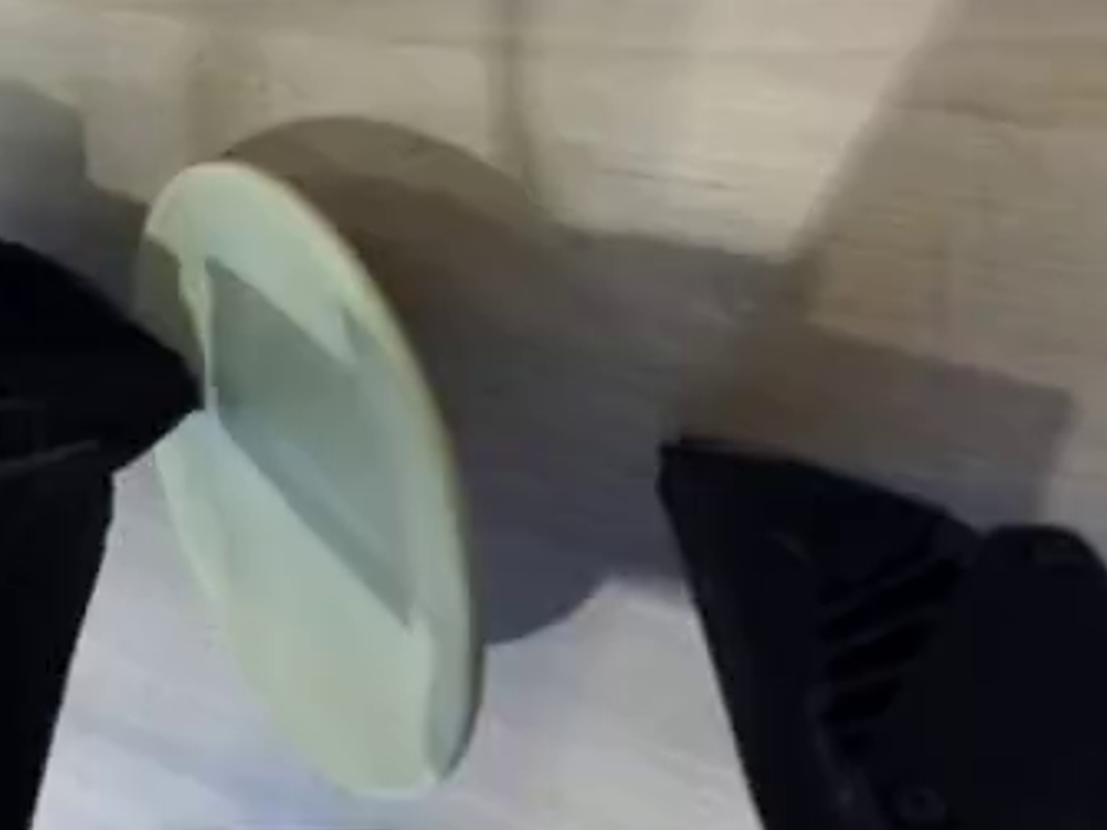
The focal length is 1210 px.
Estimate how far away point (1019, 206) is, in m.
0.163
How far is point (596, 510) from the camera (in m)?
0.220
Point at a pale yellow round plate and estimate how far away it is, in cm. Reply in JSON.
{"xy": [308, 477], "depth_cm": 21.9}
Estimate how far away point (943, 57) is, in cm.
15.9
